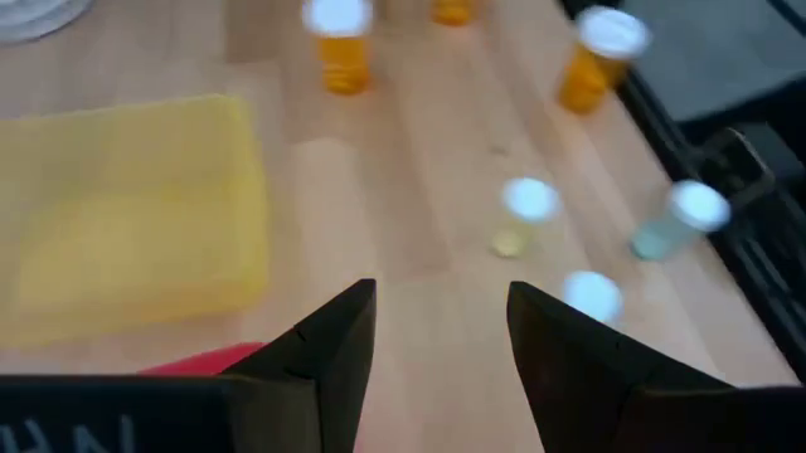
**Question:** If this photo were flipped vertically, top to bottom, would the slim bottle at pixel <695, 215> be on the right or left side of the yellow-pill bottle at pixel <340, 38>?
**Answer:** right

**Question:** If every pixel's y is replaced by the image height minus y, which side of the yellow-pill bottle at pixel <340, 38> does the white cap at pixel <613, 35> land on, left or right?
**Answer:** right

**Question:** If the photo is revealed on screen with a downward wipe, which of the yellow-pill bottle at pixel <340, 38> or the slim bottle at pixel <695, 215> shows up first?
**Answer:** the yellow-pill bottle

